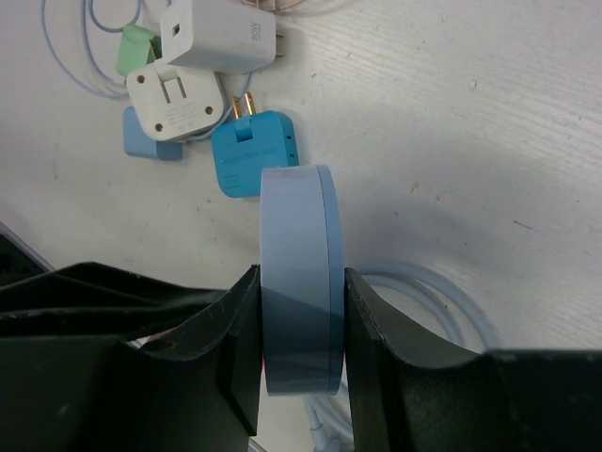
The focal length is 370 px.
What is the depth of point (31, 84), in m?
0.407
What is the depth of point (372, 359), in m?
0.082
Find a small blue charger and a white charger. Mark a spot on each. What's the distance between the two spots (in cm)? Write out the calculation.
Small blue charger: pixel (249, 145), depth ≈ 26.2 cm
White charger: pixel (227, 37), depth ≈ 21.4 cm
Offset in the image plane ≈ 5.3 cm
Depth offset = 26.2 − 21.4 = 4.8 cm
Total distance = √(offset in the image plane² + depth offset²) = √(5.3² + 4.8²) = 7.2 cm
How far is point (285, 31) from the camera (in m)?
0.252
